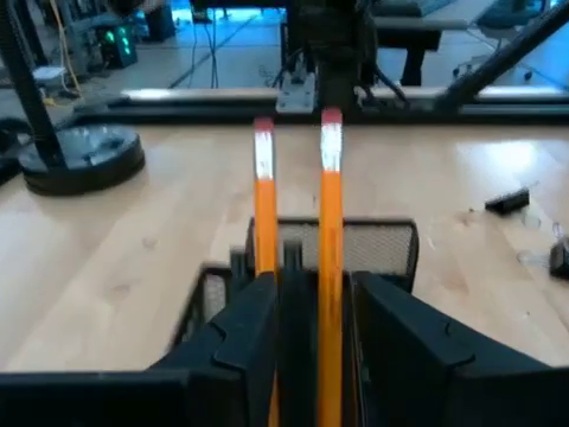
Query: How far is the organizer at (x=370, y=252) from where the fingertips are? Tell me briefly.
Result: approx 14.2cm
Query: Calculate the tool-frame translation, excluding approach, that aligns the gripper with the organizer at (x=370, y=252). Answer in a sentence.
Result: Move 4.8cm to the right and 4.8cm down.
